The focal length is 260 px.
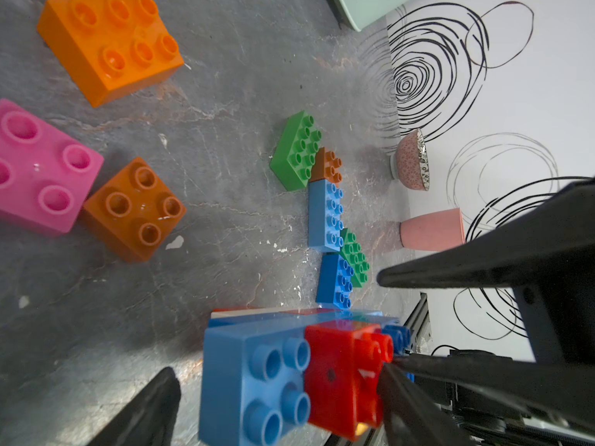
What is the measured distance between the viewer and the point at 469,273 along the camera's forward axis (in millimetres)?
117

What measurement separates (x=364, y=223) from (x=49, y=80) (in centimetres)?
35.9

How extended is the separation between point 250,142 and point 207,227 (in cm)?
7.7

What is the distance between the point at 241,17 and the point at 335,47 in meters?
0.206

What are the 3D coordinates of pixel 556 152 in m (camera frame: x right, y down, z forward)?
(0.514, -0.133, 0.570)

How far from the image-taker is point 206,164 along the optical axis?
0.533ft

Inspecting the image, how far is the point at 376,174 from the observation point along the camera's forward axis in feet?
1.548

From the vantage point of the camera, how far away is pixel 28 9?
0.097m

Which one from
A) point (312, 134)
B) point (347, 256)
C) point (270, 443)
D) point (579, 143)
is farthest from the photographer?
point (579, 143)

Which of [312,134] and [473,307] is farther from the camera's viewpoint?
[473,307]

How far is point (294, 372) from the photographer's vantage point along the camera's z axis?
0.091m

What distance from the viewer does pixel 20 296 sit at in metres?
0.085

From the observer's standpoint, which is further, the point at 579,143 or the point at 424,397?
the point at 579,143

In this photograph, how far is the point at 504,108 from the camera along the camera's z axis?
609mm

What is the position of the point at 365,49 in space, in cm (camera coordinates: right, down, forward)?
(12.3, -30.2, 50.0)

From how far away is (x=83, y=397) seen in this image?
0.317 ft

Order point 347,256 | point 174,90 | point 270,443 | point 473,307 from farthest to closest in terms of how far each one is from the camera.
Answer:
point 473,307, point 347,256, point 174,90, point 270,443

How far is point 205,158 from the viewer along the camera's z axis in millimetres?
162

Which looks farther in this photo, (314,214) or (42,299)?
(314,214)

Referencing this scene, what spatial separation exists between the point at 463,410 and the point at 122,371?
43.7 centimetres

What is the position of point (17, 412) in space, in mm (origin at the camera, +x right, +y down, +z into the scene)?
(-98, 62, 81)

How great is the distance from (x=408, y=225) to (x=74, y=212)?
0.559 metres

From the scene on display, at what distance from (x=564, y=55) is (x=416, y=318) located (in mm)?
562
